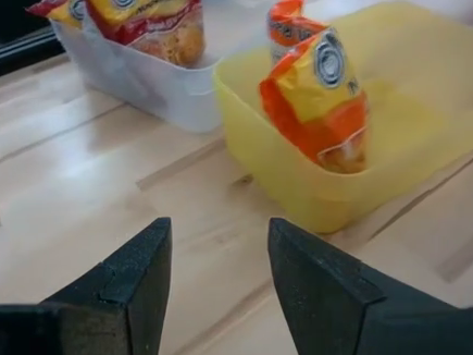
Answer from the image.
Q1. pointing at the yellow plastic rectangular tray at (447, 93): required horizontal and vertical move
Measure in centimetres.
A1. right: 19.5cm / up: 1.9cm

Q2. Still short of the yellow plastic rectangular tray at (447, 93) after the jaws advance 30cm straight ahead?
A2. no

